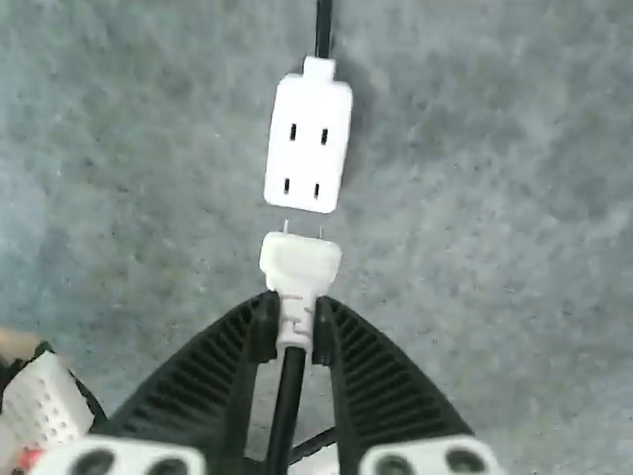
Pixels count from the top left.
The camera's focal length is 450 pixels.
Report the point-to-point distance between point (246, 163) and point (205, 252).
(A) 0.051m (B) 0.073m (C) 0.104m (D) 0.149m
(A) 0.051m
For this image, determine the depth of point (389, 382).
(A) 0.096m (B) 0.143m
(A) 0.096m
Which is nearer to the camera, would you say: point (205, 252) or point (302, 349)?
(A) point (302, 349) (B) point (205, 252)
(A) point (302, 349)
which of point (406, 434) and point (203, 271) does the camera see from farther away
(A) point (406, 434) (B) point (203, 271)
(B) point (203, 271)
